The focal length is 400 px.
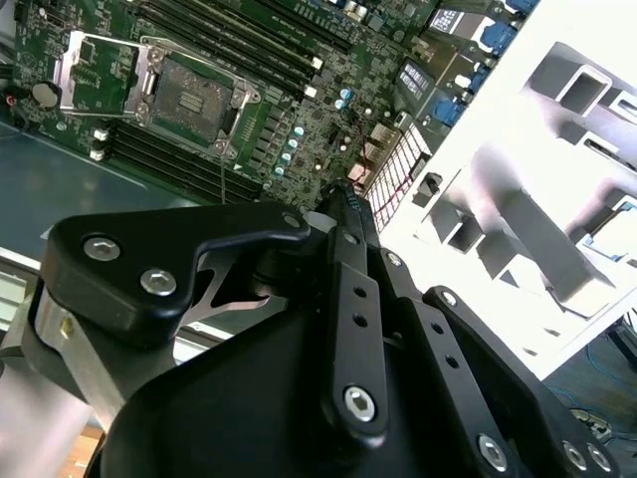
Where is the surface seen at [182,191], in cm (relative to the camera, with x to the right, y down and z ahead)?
(-12.8, -4.2, 37.4)

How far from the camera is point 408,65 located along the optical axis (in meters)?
0.294

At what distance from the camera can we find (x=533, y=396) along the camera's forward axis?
3.50 inches

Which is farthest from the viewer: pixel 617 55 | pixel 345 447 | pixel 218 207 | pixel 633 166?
pixel 633 166

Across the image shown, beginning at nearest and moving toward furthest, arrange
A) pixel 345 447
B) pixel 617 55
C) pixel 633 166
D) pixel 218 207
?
pixel 345 447 → pixel 218 207 → pixel 617 55 → pixel 633 166

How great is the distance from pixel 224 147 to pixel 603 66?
323 millimetres

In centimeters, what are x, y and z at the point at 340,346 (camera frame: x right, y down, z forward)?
(0.5, 2.1, 7.6)

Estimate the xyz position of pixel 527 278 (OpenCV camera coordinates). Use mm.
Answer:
(232, 47, 434)

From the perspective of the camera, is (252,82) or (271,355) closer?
(271,355)

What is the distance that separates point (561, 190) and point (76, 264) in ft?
1.374

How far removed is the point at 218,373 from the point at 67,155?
1.192 ft

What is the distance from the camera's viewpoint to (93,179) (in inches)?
13.42

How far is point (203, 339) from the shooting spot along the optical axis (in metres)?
0.268

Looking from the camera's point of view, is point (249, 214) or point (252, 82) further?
point (252, 82)

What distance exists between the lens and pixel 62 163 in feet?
1.108

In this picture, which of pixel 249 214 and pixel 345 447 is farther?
pixel 249 214

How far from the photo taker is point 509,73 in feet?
0.565

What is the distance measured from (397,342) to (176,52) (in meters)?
0.303

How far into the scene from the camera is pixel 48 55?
1.042ft

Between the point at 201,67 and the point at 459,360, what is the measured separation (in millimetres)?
307

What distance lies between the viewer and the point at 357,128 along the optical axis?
33.7cm

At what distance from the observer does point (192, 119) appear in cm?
33.8

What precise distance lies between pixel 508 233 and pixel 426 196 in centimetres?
24.1
